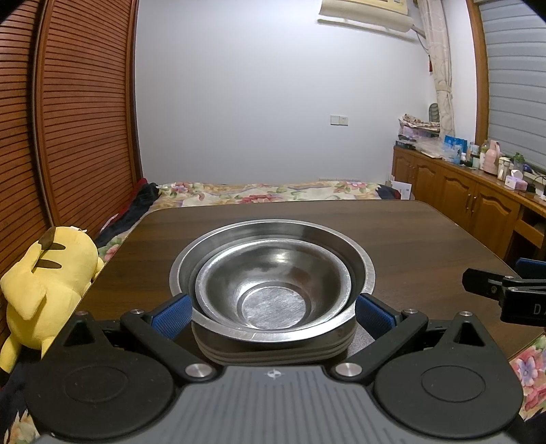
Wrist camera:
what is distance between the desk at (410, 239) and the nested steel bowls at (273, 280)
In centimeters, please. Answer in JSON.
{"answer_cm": 28.6}
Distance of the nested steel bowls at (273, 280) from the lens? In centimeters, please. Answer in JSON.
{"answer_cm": 26.4}
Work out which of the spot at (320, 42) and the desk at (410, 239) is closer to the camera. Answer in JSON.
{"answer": "desk at (410, 239)"}
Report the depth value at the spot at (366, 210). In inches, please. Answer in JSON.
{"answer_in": 20.8}
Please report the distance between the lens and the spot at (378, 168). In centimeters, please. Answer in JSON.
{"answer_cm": 231.7}
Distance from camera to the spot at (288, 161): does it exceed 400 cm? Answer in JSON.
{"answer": false}
